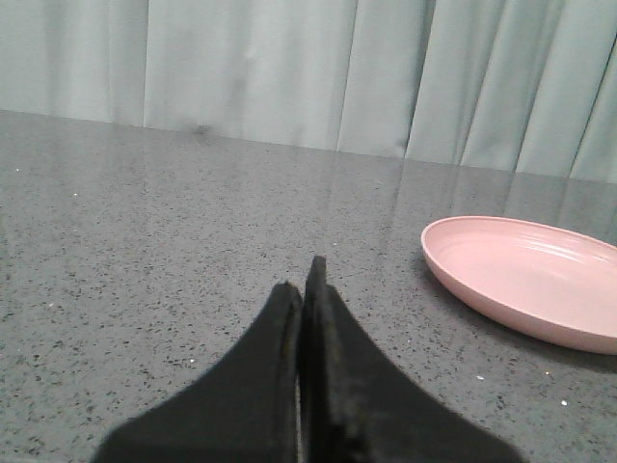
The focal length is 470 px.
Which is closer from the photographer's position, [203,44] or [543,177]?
[203,44]

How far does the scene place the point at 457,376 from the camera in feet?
0.87

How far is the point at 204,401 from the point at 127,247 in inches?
12.82

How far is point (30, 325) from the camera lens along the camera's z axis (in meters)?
0.26

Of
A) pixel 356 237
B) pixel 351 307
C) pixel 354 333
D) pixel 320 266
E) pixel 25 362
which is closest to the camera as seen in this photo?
pixel 354 333

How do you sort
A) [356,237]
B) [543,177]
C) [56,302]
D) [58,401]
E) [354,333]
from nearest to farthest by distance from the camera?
[354,333]
[58,401]
[56,302]
[356,237]
[543,177]

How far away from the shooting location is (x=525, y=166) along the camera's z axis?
31.76 inches

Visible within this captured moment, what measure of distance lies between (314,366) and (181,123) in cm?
73.8

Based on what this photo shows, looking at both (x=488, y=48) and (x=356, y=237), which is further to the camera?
(x=488, y=48)

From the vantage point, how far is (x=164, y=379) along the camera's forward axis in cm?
23.6

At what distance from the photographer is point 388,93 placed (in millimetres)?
756

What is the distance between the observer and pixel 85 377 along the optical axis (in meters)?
0.23

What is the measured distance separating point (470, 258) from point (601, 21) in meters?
0.54

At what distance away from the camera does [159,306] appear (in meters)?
0.30

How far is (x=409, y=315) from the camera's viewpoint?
0.32m

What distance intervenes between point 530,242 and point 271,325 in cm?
41.2

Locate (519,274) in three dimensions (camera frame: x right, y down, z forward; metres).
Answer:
(0.176, 0.054, 0.399)

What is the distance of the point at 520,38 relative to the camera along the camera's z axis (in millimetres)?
734

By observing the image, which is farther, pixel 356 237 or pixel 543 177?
pixel 543 177

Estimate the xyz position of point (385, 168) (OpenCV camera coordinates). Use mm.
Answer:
(116, -64, 724)

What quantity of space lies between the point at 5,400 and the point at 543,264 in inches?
15.83

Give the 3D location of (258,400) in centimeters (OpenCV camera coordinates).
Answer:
(-0.7, 2.7, 6.7)

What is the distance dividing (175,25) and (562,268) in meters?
0.62
